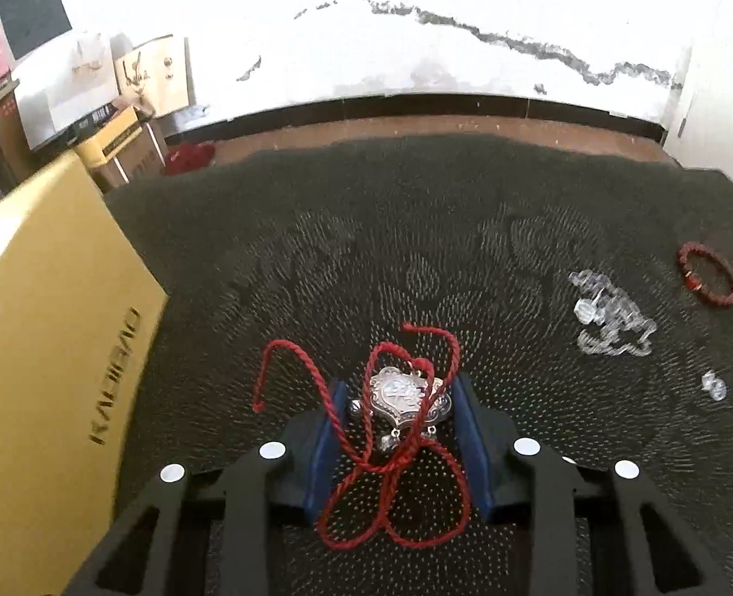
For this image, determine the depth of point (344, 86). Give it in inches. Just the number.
47.8
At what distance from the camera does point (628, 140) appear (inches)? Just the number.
45.4
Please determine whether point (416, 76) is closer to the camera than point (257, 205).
Nope.
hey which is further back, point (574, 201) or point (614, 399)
point (574, 201)
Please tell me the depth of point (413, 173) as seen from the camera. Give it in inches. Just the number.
9.5
